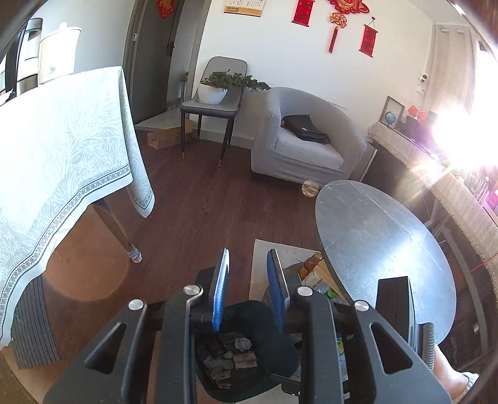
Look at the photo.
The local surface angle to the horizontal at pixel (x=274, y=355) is 90 deg.
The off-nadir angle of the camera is 53 deg.
